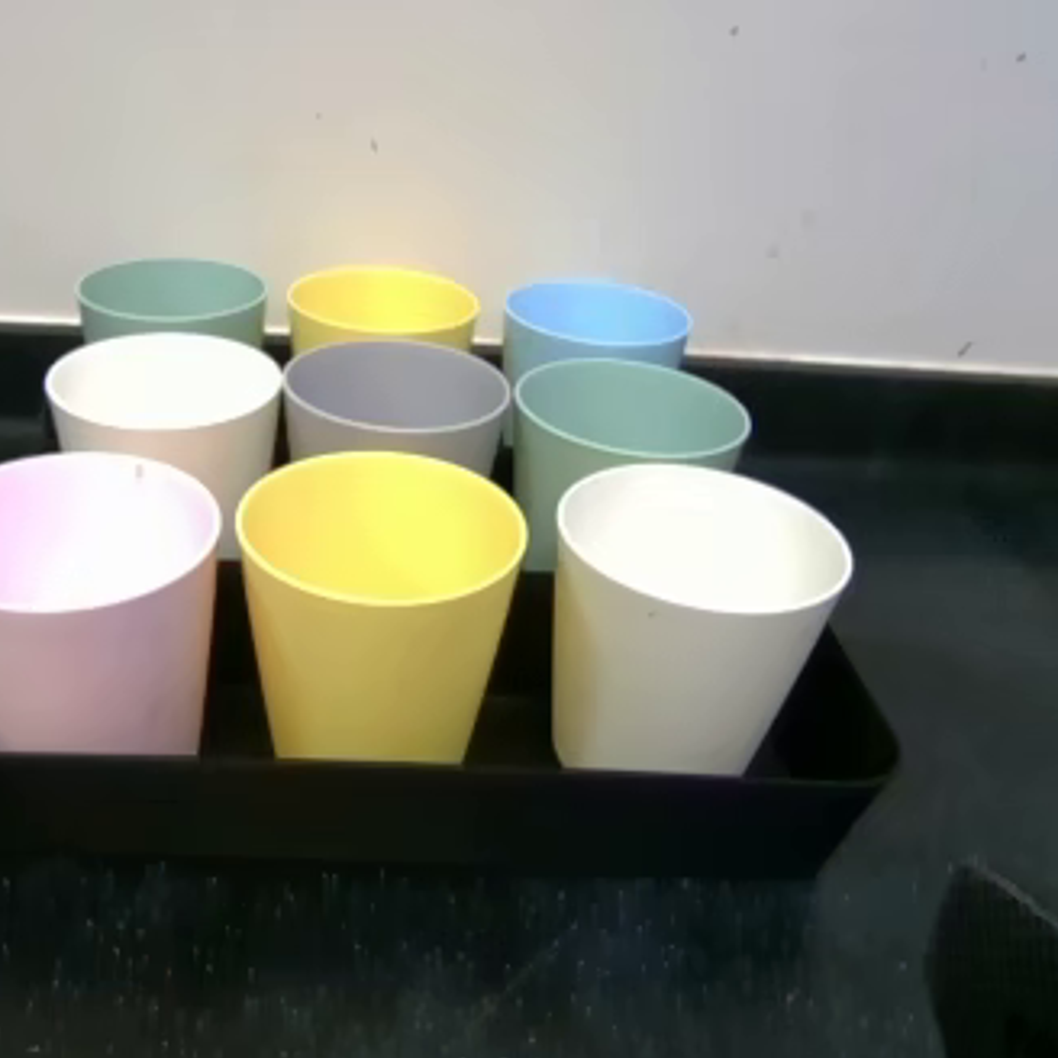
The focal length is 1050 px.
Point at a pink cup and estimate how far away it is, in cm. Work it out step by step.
Location: (62, 546)
Edge pixels: (58, 748), (66, 455)
Size in pixels = √((66 − 58)² + (748 − 455)²) = 293 px
Physical size ≈ 8.2 cm
Distance = focal length × physical size ÷ size in pixels = 1050 × 8.2 ÷ 293 = 29.4 cm
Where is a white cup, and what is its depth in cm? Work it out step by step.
Location: (708, 566)
Edge pixels: (694, 773), (707, 470)
Size in pixels = √((707 − 694)² + (773 − 470)²) = 303 px
Physical size ≈ 9.2 cm
Distance = focal length × physical size ÷ size in pixels = 1050 × 9.2 ÷ 303 = 31.9 cm
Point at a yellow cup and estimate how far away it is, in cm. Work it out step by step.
Location: (379, 530)
Edge pixels: (380, 453), (380, 759)
Size in pixels = 759 − 453 = 306 px
Physical size ≈ 9.1 cm
Distance = focal length × physical size ÷ size in pixels = 1050 × 9.1 ÷ 306 = 31.2 cm
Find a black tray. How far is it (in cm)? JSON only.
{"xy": [514, 811], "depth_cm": 28.1}
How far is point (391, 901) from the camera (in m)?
0.287
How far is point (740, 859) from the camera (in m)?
0.295
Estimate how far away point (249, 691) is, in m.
0.354
